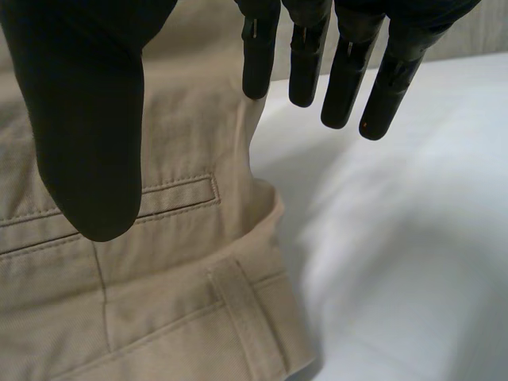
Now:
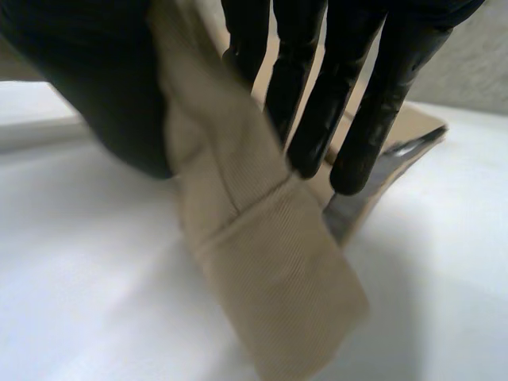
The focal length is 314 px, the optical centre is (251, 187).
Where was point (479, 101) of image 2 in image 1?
out of view
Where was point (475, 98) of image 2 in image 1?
out of view
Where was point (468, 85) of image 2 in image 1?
out of view
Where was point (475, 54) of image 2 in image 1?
out of view
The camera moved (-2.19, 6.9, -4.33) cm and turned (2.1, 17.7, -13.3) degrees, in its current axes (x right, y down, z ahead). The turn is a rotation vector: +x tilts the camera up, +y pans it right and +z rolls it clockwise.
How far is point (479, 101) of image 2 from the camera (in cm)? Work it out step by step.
Same point in image 1: out of view, so can't triangulate
Depth: about 54.5 cm
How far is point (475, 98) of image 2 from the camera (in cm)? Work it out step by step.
Same point in image 1: out of view, so can't triangulate
Depth: about 54.7 cm
